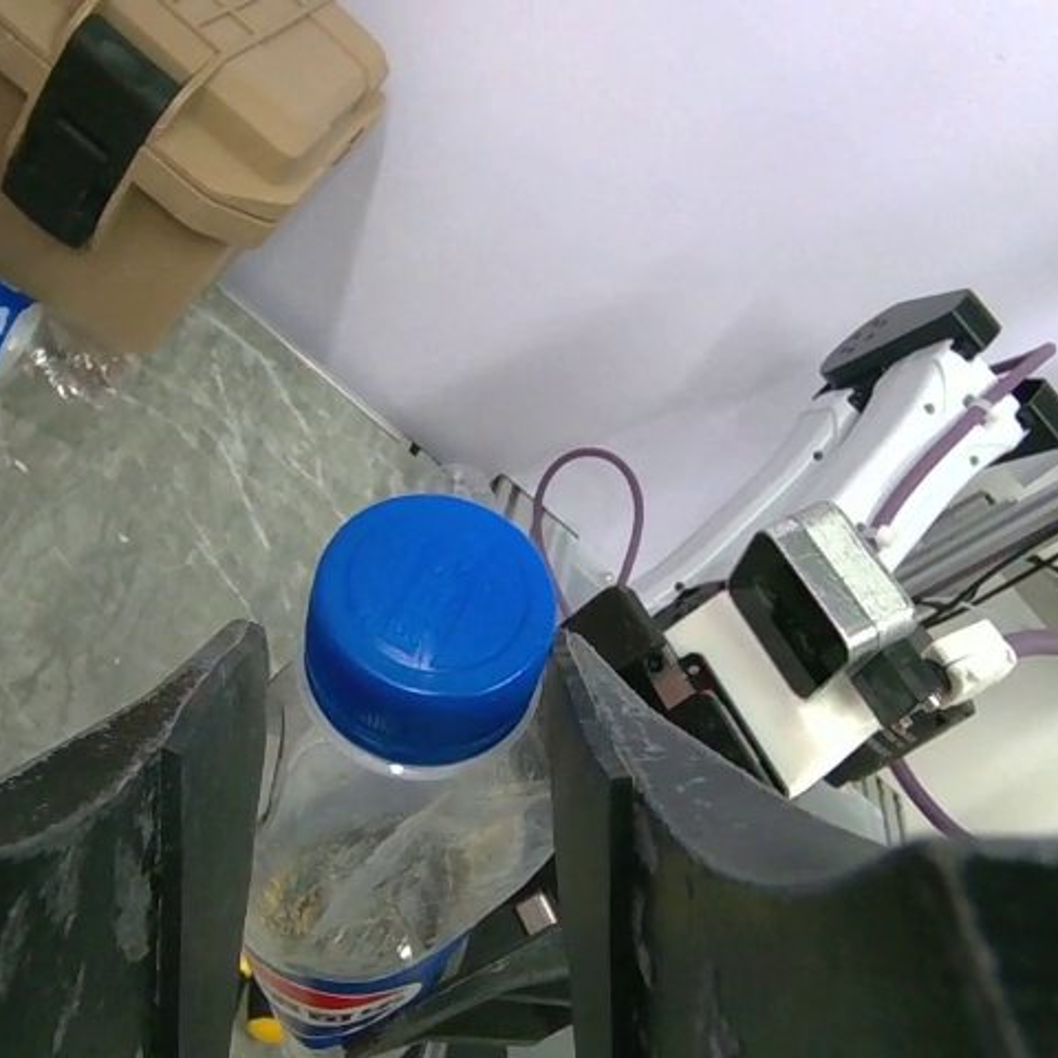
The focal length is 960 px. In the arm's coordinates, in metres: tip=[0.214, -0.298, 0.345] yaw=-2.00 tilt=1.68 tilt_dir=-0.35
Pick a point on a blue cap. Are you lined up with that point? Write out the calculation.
Blue cap: pixel (430, 596)
Where the gripper would land if lowered vertically: left of the image
Offset right in the image ≈ -0.019 m (measured parallel to the ground, though from here the point appears right of the landing spot)
Offset up in the image ≈ -0.022 m
Image right, in the arm's axes = (cos(yaw), sin(yaw)) = (cos(-2.00), sin(-2.00)) = (-0.416, -0.909)
Image up, in the arm's axes = (-sin(yaw), cos(yaw)) = (0.909, -0.416)
Move = offset right × image right + offset up × image up = -0.019 × (-0.416, -0.909) + (-0.022) × (0.909, -0.416) = (-0.012, 0.026) m
Goal = tip + move = (0.214, -0.298) + (-0.012, 0.026) = (0.202, -0.272) m
Length of the move = √((-0.012)² + 0.026²) = 0.029 m
Lined up (within 0.02 m)? 0.029 ≥ 0.02, so no
